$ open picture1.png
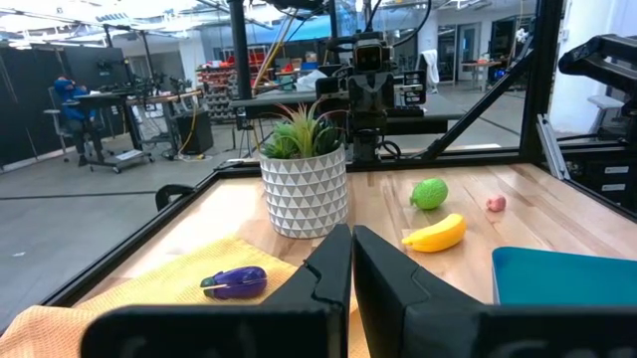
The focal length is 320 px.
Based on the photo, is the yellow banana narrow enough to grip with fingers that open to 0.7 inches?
Nope.

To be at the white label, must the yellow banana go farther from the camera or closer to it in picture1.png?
Farther.

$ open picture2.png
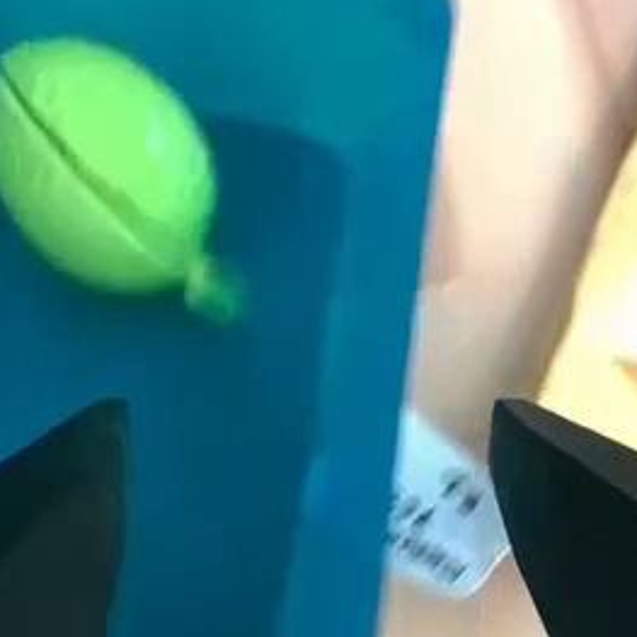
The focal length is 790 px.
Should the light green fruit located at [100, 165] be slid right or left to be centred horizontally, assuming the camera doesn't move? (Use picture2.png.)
Right.

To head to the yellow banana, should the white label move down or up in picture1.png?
Down.

